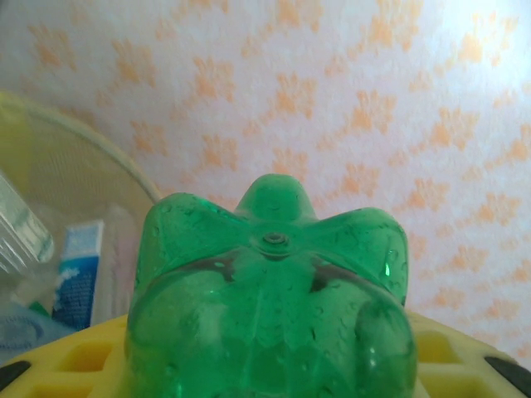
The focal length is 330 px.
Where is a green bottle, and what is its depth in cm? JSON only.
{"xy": [264, 300], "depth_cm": 5.8}
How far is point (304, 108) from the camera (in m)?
0.383
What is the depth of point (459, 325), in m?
0.577
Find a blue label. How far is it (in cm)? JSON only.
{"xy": [75, 296], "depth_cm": 24.2}
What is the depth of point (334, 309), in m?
0.057
